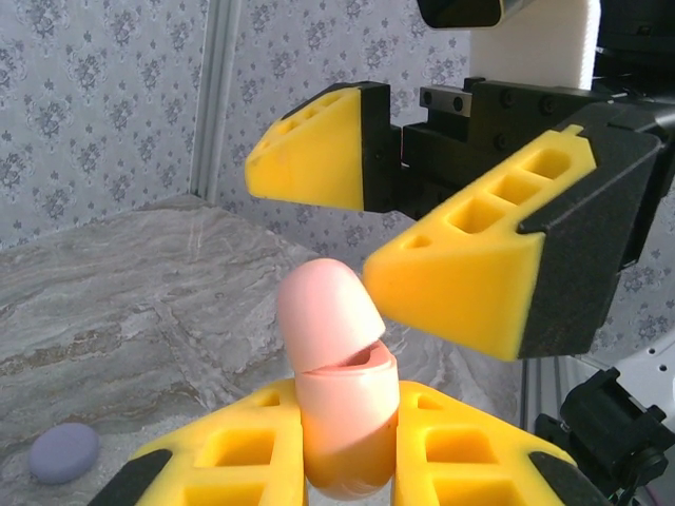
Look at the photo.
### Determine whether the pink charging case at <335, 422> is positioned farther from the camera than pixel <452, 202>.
No

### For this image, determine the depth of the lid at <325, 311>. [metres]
The camera is 0.079 metres from the lid at <325, 311>.

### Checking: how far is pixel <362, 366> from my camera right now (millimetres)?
Looks like 75 millimetres.

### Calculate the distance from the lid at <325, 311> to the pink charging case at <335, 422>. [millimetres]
About 20 millimetres apart.

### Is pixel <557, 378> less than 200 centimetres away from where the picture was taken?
Yes

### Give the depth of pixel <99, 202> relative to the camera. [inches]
Approximately 27.6 inches.

